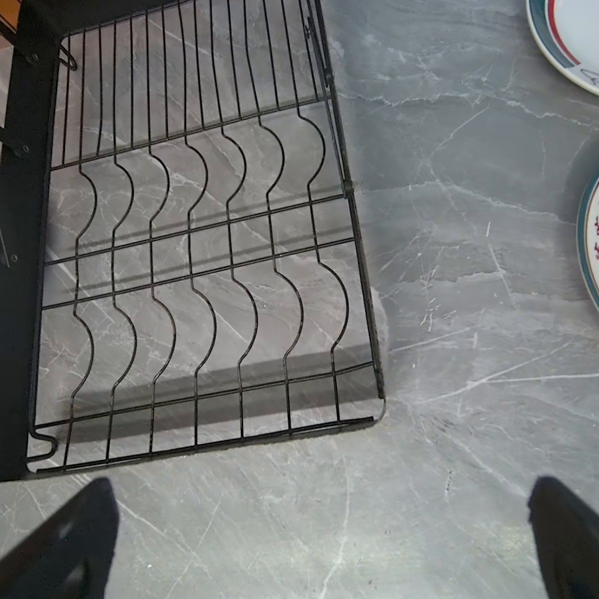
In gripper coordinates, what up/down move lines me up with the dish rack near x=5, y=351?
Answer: Down: 0.111 metres.
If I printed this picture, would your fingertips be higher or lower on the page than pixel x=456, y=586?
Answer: Higher.
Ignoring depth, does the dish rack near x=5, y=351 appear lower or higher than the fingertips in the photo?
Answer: Higher.
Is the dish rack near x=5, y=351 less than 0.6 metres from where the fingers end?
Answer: Yes.
